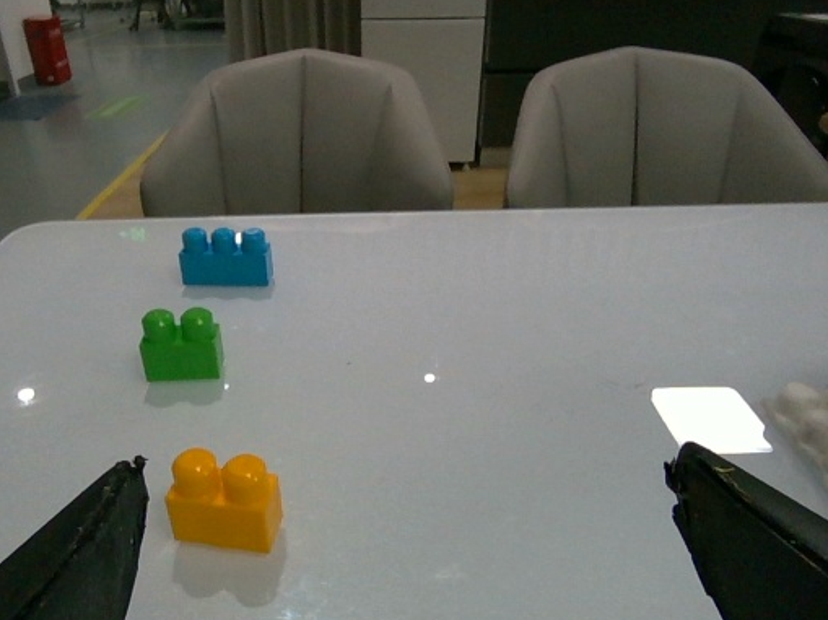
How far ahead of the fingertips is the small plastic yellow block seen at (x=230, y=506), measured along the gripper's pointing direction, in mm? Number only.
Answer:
197
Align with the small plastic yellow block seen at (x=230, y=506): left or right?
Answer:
left
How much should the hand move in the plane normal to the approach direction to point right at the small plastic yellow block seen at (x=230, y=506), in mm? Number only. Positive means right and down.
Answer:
(-69, 220)
